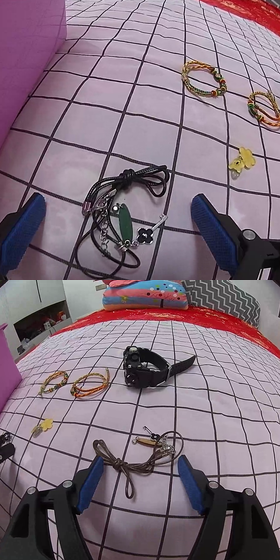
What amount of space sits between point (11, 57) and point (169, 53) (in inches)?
6.95

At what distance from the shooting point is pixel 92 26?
23.6 cm

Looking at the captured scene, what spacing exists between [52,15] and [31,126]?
123 millimetres

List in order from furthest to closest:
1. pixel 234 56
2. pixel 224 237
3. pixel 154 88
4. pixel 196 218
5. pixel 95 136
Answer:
1. pixel 234 56
2. pixel 154 88
3. pixel 95 136
4. pixel 196 218
5. pixel 224 237

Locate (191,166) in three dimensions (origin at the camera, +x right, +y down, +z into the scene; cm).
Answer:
(3.9, 1.9, 13.5)

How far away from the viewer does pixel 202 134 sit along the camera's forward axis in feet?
0.500

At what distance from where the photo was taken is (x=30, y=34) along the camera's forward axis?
0.401 ft

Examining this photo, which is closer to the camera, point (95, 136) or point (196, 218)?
point (196, 218)

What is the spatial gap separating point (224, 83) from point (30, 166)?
21.1 cm

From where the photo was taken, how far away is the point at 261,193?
132 millimetres

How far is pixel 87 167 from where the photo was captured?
0.402 feet

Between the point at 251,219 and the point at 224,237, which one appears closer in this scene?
the point at 224,237

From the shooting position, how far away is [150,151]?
0.136 metres

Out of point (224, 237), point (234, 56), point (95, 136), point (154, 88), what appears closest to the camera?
point (224, 237)

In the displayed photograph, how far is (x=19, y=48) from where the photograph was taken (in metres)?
0.113

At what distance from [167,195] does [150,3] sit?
1.320 ft

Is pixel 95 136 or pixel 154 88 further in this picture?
pixel 154 88

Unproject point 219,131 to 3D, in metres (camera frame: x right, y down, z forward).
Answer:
(0.072, -0.007, 0.157)

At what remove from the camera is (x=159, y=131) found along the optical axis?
0.147 m

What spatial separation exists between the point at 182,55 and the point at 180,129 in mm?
118

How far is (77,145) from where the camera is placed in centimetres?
13.0

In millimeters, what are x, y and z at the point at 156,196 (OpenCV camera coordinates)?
(11, 37, 118)

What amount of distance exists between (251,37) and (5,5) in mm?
457
